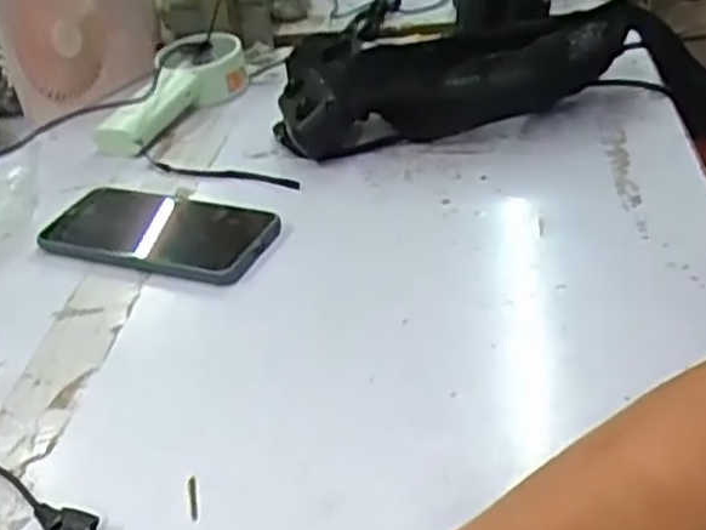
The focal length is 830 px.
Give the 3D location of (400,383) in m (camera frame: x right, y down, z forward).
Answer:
(0.025, 0.061, 0.427)

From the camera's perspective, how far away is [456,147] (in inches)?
24.55

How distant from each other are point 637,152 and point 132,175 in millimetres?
383

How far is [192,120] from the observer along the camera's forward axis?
716mm

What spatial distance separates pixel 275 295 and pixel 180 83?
29.5 centimetres

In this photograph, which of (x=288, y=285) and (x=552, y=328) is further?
(x=288, y=285)

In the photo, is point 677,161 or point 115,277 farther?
point 677,161

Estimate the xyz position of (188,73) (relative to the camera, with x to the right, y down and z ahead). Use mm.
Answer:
(-141, -164, 712)

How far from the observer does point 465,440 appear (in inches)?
15.84

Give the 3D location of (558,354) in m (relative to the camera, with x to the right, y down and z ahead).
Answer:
(0.109, 0.048, 0.439)

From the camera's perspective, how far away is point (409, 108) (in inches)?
25.01

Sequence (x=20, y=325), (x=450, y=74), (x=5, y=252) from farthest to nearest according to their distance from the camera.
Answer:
(x=450, y=74)
(x=5, y=252)
(x=20, y=325)

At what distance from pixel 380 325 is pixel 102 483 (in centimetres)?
17.0

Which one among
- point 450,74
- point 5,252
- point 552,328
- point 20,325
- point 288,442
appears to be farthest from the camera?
point 450,74

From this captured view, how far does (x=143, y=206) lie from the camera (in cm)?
57.7

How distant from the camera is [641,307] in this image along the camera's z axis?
465 millimetres

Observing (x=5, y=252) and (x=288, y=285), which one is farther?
(x=5, y=252)

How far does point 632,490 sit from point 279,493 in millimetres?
192

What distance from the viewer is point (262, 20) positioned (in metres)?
0.84

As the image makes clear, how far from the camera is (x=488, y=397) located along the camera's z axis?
1.399ft

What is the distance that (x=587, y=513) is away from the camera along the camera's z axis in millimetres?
226

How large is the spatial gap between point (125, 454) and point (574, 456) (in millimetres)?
240

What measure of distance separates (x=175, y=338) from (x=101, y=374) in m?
0.04
